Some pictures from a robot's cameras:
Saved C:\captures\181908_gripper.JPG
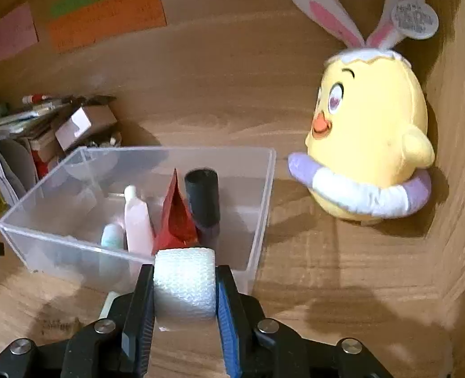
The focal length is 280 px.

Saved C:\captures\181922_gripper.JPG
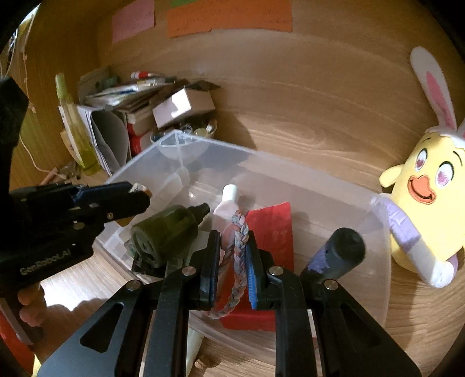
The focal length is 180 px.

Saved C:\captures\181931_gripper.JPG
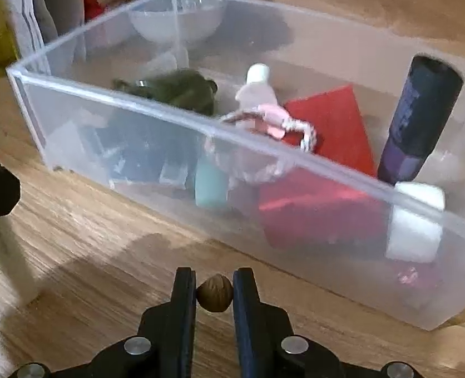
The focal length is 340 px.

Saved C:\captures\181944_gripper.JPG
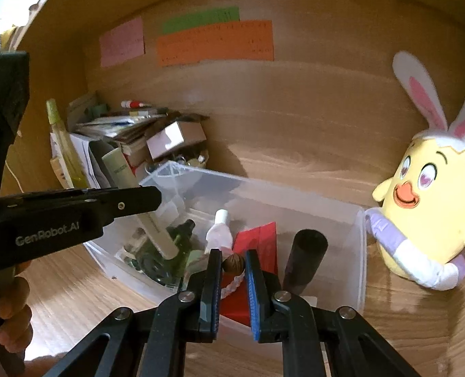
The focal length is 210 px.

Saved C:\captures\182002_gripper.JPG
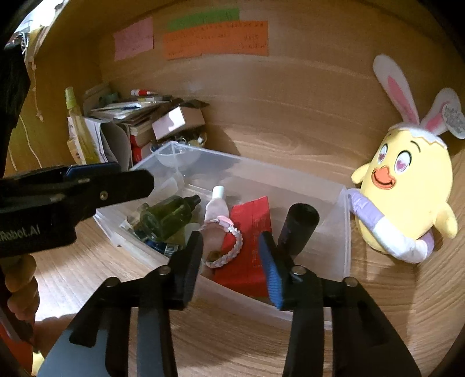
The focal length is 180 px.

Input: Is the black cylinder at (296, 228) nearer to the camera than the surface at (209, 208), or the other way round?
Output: the black cylinder at (296, 228)
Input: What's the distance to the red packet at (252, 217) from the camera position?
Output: ~212 mm
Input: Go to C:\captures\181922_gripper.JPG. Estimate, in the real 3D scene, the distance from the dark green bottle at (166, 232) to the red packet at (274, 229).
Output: ~100 mm
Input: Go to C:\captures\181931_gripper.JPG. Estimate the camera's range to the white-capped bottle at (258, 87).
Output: ~241 mm
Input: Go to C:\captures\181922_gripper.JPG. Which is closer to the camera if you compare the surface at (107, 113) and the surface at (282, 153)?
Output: the surface at (107, 113)
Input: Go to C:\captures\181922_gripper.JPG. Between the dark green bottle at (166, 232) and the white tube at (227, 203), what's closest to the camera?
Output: the dark green bottle
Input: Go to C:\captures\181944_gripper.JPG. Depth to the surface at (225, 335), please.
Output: ~140 mm
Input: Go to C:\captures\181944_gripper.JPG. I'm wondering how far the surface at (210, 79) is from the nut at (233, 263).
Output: ~293 mm
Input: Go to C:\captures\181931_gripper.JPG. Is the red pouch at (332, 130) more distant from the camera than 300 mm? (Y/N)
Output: N
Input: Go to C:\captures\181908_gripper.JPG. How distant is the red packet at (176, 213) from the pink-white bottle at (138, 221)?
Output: ~79 mm
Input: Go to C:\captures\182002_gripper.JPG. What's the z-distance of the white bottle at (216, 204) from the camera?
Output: ~241 mm
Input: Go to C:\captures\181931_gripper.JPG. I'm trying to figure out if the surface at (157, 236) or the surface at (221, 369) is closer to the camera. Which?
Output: the surface at (221, 369)
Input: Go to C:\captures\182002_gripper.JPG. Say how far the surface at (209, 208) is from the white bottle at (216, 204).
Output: ~12 mm
